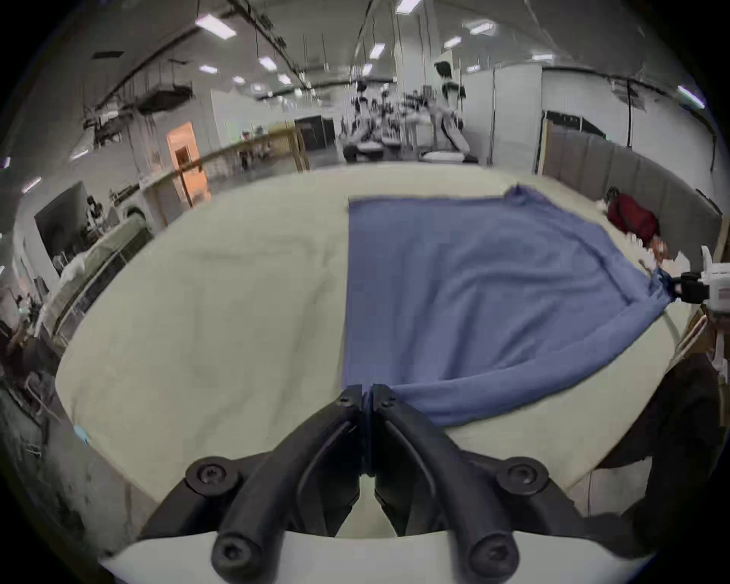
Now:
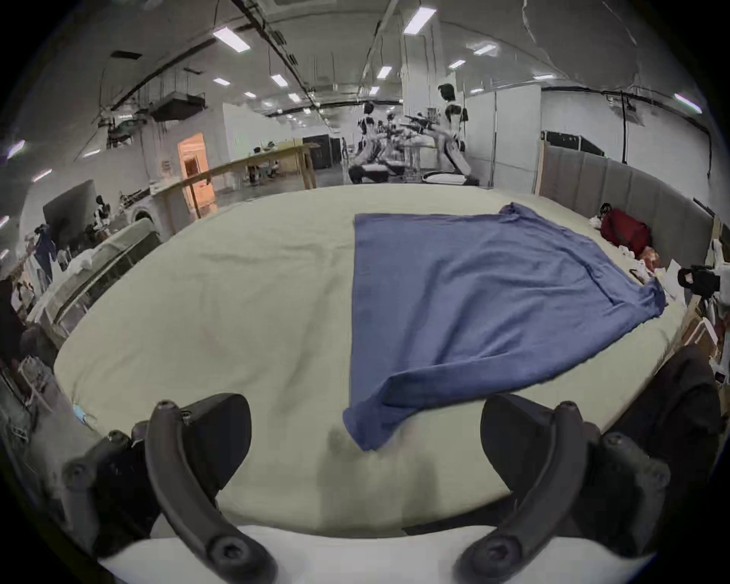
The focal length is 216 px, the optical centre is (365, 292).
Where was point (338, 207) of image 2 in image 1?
[331, 193]
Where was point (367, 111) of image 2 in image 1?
[360, 89]
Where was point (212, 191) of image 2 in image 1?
[204, 178]
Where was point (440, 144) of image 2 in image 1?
[437, 121]
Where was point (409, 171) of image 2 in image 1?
[405, 149]
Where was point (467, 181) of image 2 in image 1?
[465, 159]
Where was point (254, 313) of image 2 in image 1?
[245, 320]
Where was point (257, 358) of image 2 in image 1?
[250, 373]
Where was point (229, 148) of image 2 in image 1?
[220, 133]
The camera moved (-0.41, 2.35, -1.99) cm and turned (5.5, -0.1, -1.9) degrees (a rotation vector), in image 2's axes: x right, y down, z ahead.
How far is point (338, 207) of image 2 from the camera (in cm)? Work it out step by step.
Same point in image 1: (331, 193)
Lens distortion: too large to triangulate
Depth ≈ 59.7 cm
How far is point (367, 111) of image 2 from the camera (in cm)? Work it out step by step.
Same point in image 1: (360, 89)
Lens distortion: too large to triangulate
Depth ≈ 287.7 cm
